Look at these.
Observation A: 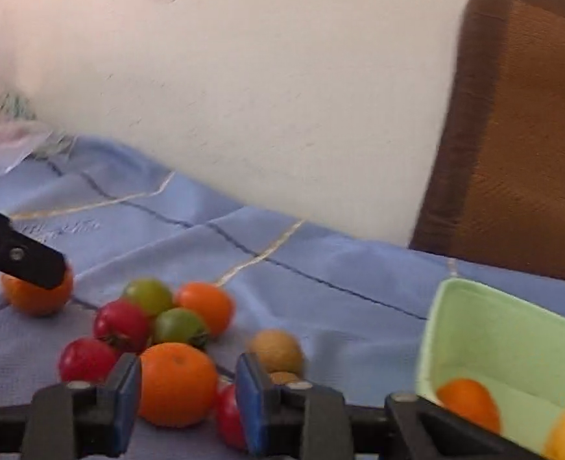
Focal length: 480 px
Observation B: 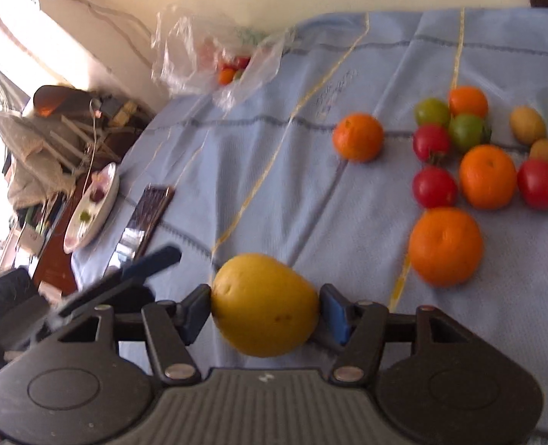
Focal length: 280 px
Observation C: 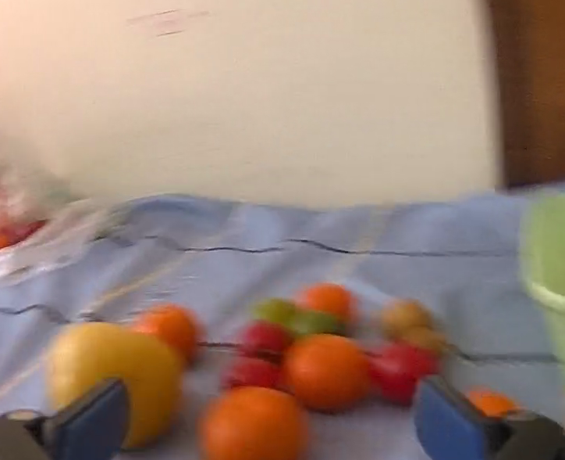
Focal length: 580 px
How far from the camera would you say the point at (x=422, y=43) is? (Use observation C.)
19.4 inches
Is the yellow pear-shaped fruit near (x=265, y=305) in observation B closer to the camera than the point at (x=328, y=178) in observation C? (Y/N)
Y
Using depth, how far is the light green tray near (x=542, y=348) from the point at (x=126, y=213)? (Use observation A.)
13.6 inches
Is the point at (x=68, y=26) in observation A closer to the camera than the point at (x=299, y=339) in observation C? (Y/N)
N
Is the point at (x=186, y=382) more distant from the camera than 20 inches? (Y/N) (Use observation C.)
N
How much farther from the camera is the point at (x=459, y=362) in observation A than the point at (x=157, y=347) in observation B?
8.9 inches
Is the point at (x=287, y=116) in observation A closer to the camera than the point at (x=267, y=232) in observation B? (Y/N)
N
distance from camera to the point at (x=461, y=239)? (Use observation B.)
4.5 inches
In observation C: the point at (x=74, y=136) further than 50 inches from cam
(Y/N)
N
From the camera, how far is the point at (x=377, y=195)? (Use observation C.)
22.0 inches
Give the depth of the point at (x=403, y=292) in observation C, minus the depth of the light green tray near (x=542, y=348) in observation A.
3.4 inches
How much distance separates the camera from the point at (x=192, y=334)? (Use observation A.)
8.6 inches
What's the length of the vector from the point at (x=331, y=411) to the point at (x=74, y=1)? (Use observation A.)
23.5 inches
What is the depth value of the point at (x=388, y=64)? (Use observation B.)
10.1 inches
